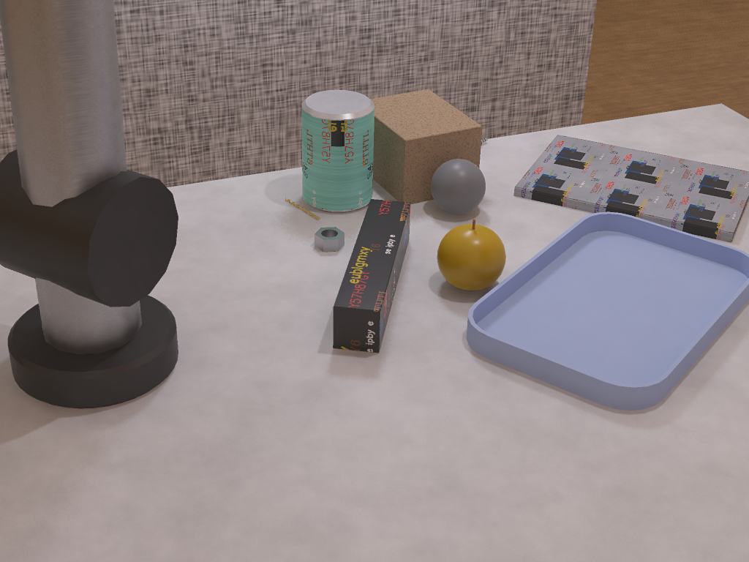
farther object (the spot at (4,378) | the book near (638,186)) = book near (638,186)
Distance (the box near (419,142), the ball near (458,186)) (centimetres) = 6.4
the box near (419,142) z distance from camera (centimetres) = 117.8
the nut near (329,239) depth (centimetres) = 111.2
